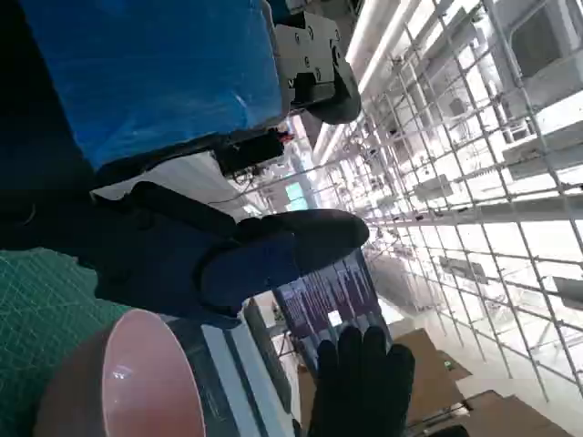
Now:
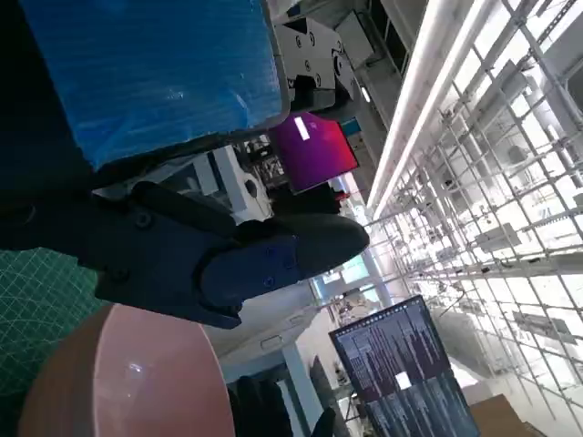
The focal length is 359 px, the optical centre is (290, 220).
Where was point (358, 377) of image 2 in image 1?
[292, 315]
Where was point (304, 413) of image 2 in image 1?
[238, 352]
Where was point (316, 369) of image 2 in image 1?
[251, 308]
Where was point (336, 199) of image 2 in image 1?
[280, 141]
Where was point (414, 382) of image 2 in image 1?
[345, 319]
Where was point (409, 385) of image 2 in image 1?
[340, 322]
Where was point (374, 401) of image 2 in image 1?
[307, 337]
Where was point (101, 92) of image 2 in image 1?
on the gripper
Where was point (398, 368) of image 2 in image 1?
[331, 306]
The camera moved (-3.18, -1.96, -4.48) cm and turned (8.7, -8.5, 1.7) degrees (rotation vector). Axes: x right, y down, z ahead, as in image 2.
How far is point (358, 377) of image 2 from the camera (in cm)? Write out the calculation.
Match in image 1: (292, 315)
Lens distortion: small
Without the rotation = (292, 315) rotated by (-8.7, 8.5, -1.7) degrees = (351, 377)
Shift in x = 351 - 358 = -7 px, too small to triangulate
Estimated depth ≈ 125.8 cm
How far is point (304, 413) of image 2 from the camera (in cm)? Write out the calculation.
Match in image 1: (238, 352)
Lens distortion: small
Without the rotation = (238, 352) rotated by (-8.7, 8.5, -1.7) degrees = (295, 417)
Shift in x = 295 - 304 = -9 px, too small to triangulate
Estimated depth ≈ 112.6 cm
